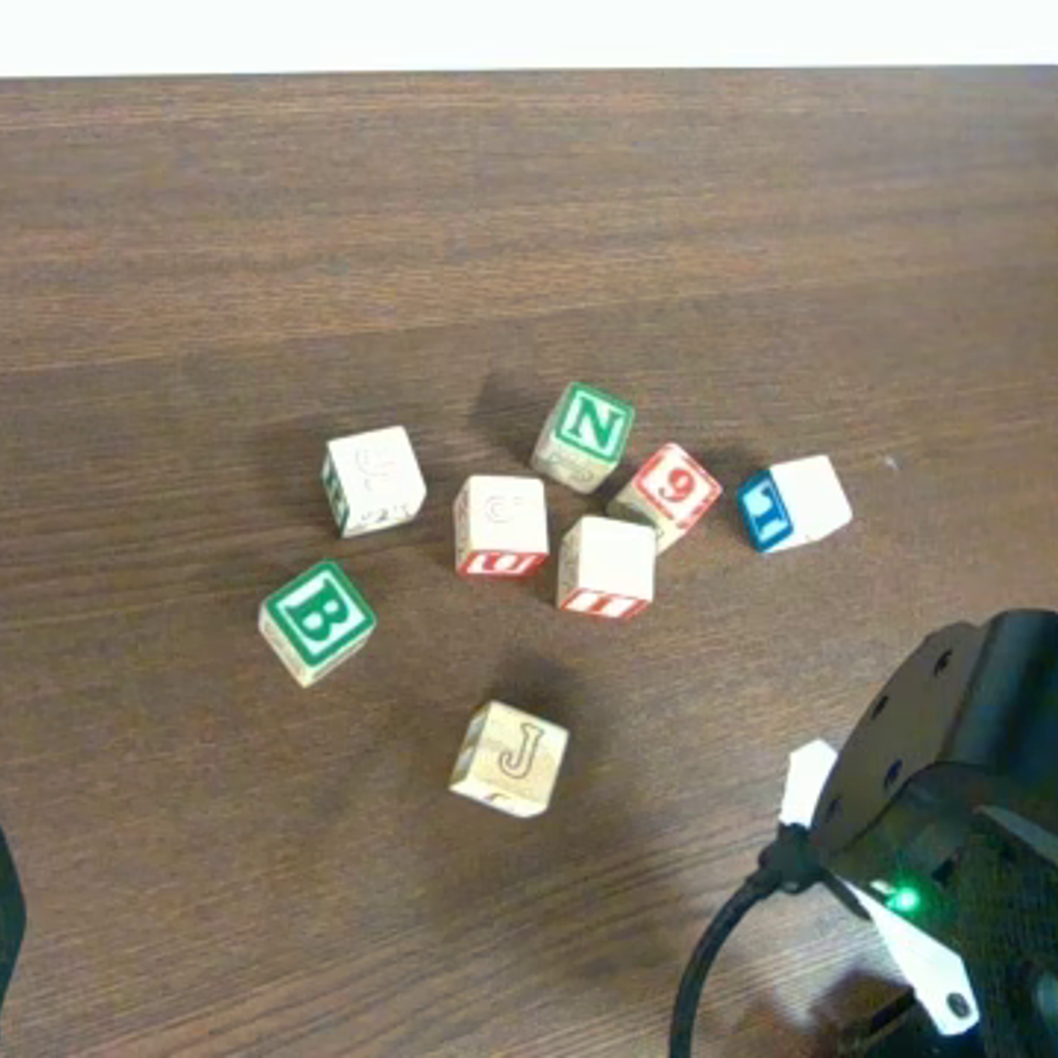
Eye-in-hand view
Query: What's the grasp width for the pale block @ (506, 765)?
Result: 0.034m
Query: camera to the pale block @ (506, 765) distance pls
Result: 0.332m
